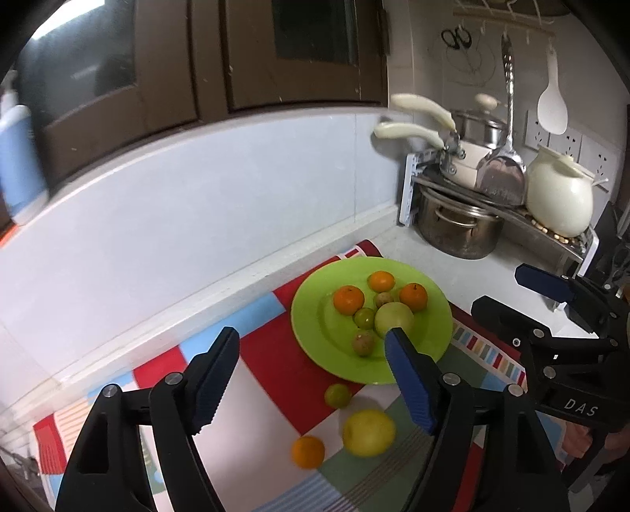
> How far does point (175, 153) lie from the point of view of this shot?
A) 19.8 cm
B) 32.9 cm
A) 19.8 cm
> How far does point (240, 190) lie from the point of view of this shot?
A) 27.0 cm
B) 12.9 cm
A) 27.0 cm
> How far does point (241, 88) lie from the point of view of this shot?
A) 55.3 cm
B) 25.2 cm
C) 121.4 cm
B) 25.2 cm
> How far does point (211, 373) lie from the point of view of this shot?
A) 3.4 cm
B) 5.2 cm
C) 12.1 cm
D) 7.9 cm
D) 7.9 cm
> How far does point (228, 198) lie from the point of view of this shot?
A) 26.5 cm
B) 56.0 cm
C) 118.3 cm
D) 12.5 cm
A) 26.5 cm
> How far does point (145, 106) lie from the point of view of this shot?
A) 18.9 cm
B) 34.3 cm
A) 18.9 cm
